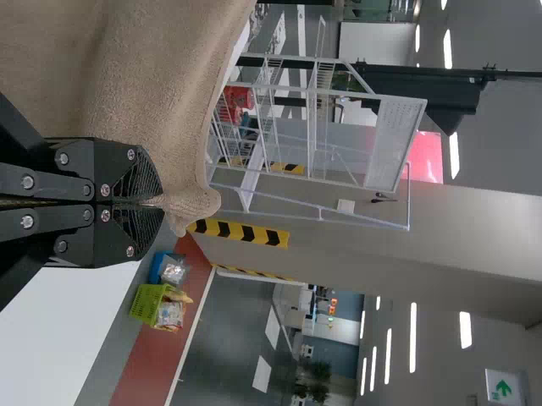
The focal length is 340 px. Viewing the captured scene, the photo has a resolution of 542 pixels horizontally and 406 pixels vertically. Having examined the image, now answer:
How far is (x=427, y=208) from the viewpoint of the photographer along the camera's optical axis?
7.802 ft

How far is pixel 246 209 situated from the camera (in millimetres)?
2408

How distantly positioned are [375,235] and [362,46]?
35.028 ft

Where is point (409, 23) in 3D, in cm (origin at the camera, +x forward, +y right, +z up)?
(1064.5, 433.2, 575.0)

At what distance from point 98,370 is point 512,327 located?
3.144 m

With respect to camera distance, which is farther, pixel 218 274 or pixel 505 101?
pixel 505 101

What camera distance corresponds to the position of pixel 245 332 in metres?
4.850

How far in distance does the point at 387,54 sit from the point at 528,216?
33.804 ft

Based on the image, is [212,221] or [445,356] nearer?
[212,221]

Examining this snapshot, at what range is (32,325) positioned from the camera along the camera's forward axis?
421 mm

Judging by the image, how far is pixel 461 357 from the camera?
375.9 cm

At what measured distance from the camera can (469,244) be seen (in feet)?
7.195

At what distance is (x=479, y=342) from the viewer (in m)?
3.376

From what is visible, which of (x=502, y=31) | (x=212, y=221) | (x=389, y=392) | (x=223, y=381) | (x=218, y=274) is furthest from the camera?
(x=389, y=392)

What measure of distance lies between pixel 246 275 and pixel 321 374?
39.038ft

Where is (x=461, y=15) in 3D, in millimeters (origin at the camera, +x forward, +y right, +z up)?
(6730, 3812, 3795)

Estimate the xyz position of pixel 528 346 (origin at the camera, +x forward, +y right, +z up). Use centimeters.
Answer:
(255.1, 195.9, -112.7)

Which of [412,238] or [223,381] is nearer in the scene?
[412,238]

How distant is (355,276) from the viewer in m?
2.593

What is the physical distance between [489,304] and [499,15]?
4839mm

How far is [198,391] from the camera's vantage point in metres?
3.334

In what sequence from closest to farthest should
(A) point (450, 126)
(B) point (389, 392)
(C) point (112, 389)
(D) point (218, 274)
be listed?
(C) point (112, 389) < (A) point (450, 126) < (D) point (218, 274) < (B) point (389, 392)

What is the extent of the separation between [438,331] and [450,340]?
523 millimetres
